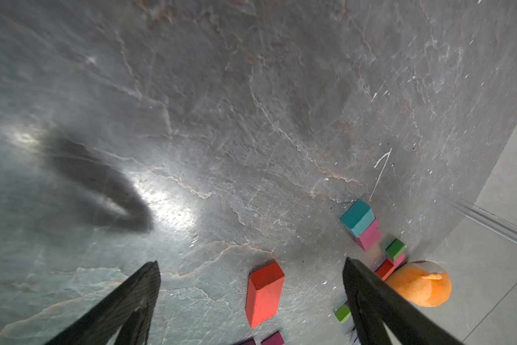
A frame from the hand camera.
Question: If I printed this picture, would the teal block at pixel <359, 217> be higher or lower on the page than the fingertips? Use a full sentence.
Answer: In the picture, the teal block at pixel <359, 217> appears higher than the fingertips.

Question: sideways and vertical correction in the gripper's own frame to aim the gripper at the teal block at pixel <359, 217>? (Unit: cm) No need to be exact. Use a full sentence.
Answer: Aligning the claw with the teal block at pixel <359, 217> in gripper coordinates takes 11 cm right and 4 cm down.

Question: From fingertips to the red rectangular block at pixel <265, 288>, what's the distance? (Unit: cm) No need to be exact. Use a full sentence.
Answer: The distance from the fingertips to the red rectangular block at pixel <265, 288> is 8 cm.

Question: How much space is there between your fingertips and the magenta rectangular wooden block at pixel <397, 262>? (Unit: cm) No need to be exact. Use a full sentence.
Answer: The distance from the fingertips to the magenta rectangular wooden block at pixel <397, 262> is 43 cm.

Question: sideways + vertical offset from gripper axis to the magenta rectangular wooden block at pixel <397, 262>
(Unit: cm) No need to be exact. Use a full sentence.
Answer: The alignment correction needed for the magenta rectangular wooden block at pixel <397, 262> in gripper coordinates is 29 cm right and 25 cm down.

